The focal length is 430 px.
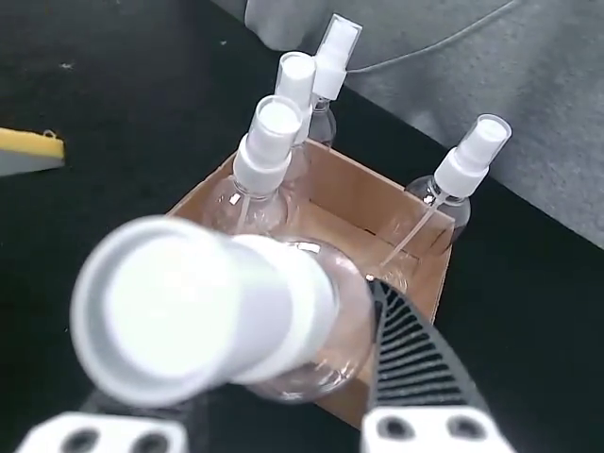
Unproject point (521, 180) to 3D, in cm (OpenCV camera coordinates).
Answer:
(22.6, -4.2, 43.5)

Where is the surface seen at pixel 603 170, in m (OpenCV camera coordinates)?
(0.284, -0.048, 0.398)

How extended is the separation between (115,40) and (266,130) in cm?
31.6

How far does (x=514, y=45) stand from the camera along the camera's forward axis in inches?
14.97

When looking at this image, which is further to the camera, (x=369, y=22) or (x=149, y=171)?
(x=369, y=22)

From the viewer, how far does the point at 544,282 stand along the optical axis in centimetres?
34.7

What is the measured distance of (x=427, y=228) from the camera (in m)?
0.265

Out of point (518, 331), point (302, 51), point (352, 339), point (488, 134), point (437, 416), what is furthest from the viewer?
point (302, 51)

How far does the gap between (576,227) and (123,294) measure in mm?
479

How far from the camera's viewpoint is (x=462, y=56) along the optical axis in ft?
1.326

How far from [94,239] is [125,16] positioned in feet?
0.884

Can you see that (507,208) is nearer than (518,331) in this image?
No

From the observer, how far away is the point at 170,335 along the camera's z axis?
0.184 ft

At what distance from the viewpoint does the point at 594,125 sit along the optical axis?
380 mm

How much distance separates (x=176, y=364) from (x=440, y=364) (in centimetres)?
5.9

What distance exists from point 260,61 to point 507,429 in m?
0.377

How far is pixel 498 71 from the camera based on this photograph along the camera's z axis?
39.9cm

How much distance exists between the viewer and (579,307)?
1.114 feet

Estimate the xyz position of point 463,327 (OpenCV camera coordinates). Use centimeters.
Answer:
(11.6, 7.3, 29.8)

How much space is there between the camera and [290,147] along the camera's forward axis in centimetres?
17.3

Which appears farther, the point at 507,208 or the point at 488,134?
the point at 507,208

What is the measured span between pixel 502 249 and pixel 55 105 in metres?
0.375

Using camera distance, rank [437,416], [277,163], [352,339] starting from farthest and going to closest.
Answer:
[277,163] → [352,339] → [437,416]
